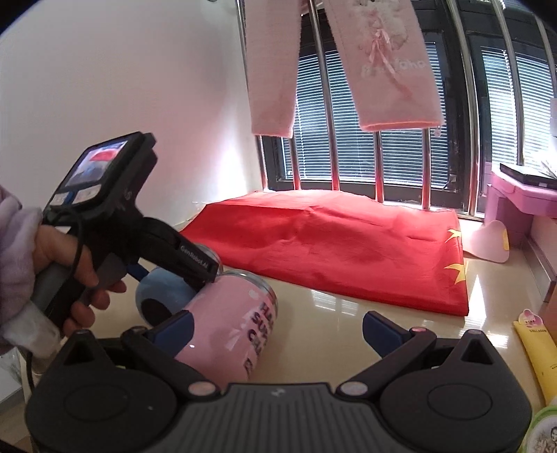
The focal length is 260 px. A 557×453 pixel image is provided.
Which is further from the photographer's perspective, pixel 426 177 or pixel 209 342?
pixel 426 177

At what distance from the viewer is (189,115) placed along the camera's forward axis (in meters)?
0.71

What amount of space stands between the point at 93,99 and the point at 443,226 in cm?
89.0

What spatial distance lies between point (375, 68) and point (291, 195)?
0.40 m

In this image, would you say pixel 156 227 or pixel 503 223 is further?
pixel 503 223

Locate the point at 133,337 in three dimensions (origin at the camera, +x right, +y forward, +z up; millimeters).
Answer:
(-52, 77, -31)

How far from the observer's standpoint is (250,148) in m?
0.94

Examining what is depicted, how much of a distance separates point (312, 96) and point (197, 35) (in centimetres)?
47.8

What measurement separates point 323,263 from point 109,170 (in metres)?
0.34

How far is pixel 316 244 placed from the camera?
1.540 feet

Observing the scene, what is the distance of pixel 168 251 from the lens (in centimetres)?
19.3

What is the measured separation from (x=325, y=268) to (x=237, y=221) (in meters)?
0.27

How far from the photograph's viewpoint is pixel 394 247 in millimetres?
419

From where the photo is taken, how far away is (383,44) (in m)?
0.39

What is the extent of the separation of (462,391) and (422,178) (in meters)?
0.66

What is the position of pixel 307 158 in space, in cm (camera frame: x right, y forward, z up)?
(8.5, 77.7, 29.0)

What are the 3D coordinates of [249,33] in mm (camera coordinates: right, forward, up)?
(-92, 556, 631)

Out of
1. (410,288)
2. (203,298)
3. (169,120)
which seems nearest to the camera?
(203,298)

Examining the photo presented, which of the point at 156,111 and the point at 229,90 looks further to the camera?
the point at 229,90

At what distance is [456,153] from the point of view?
0.55 meters

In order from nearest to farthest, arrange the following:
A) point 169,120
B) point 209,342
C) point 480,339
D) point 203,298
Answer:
point 480,339 → point 209,342 → point 203,298 → point 169,120

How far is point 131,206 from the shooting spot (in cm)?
15.3

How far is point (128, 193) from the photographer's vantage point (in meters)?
0.15
